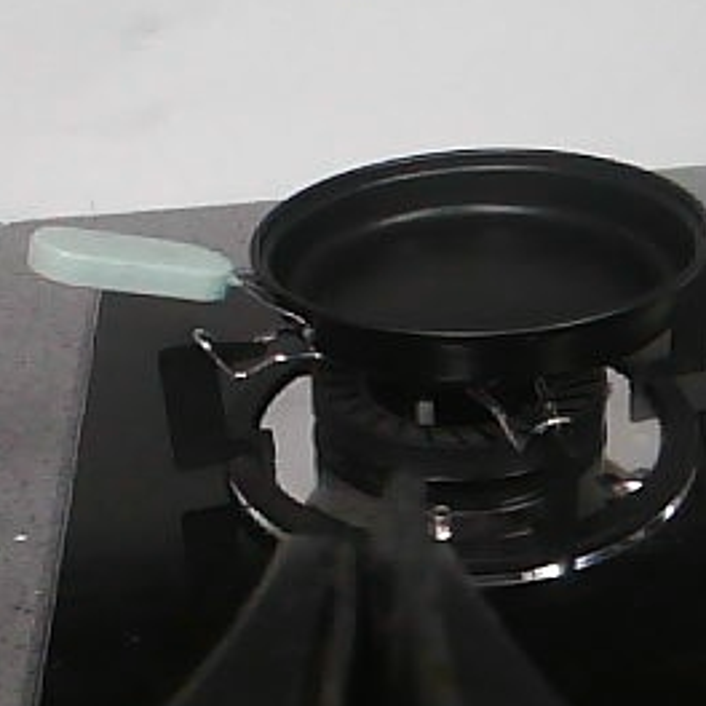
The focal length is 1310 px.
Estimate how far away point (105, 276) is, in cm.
40.4
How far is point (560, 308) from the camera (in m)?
0.479
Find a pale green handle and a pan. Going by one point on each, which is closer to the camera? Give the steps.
Pale green handle: at (76, 258), depth ≈ 40.0 cm
Pan: at (480, 266), depth ≈ 51.6 cm
Comparison: 40.0 < 51.6
Closer to the camera: pale green handle
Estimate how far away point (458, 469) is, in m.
0.444
